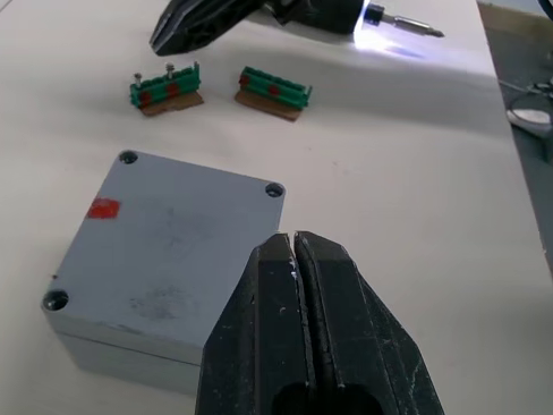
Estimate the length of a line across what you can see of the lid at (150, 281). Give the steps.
Actual size ≈ 9.2 cm
Edge pixels: (104, 373), (208, 167)
Size in the image = √((208 - 104)² + (373 - 167)²) = 231 px
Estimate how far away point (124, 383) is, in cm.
18.3
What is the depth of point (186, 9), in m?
0.259
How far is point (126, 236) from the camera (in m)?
0.159
